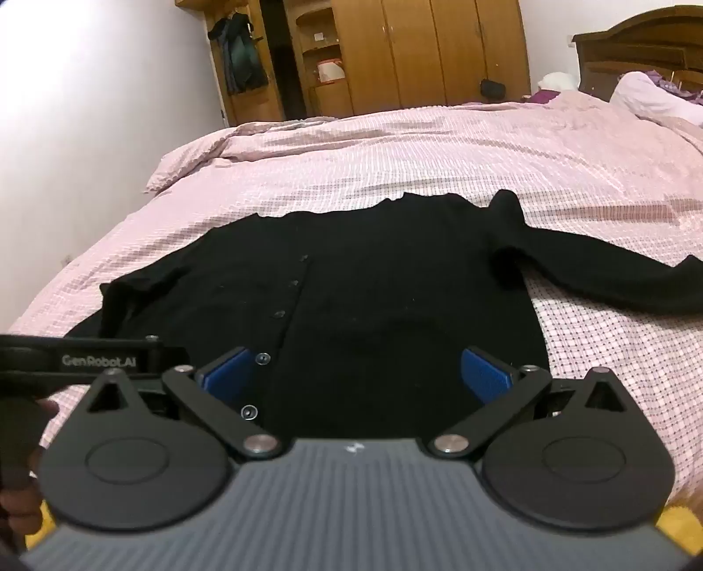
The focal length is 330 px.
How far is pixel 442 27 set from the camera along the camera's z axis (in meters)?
2.102

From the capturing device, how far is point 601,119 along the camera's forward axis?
813mm

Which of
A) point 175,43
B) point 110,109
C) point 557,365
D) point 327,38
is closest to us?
point 557,365

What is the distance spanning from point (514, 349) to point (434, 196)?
0.999ft

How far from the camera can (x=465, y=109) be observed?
1.104m

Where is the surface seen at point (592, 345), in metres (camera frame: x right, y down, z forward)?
(0.183, 0.055, 0.203)

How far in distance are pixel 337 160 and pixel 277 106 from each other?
2.450 meters

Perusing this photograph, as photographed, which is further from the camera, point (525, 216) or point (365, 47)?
point (365, 47)

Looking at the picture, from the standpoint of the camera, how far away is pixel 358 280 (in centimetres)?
32.8

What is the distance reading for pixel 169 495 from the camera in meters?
0.037

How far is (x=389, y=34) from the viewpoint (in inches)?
86.14

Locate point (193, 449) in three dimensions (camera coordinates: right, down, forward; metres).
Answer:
(-0.031, 0.033, 0.050)

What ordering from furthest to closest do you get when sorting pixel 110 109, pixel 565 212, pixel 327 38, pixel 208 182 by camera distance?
1. pixel 327 38
2. pixel 110 109
3. pixel 208 182
4. pixel 565 212

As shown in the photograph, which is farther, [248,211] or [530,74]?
[530,74]

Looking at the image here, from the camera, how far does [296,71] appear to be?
2.894m

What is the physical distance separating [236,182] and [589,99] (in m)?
1.388

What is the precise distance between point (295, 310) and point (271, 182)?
1.670ft

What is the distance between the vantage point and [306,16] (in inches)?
95.23

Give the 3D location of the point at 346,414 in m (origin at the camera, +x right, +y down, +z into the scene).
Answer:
(-0.008, 0.093, 0.203)

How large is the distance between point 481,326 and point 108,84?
2.619 meters

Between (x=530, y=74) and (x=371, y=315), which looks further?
(x=530, y=74)

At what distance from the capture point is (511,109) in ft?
3.784

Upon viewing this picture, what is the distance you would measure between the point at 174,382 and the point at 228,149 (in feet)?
3.914
